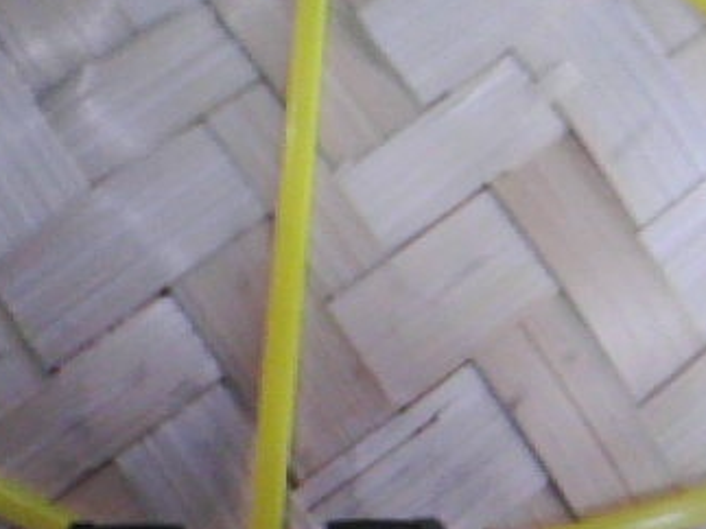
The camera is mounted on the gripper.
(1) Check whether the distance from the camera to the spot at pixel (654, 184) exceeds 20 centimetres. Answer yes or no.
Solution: No
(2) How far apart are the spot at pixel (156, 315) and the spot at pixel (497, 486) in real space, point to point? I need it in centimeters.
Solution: 5.0
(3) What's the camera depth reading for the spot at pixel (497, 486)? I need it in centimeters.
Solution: 14.3
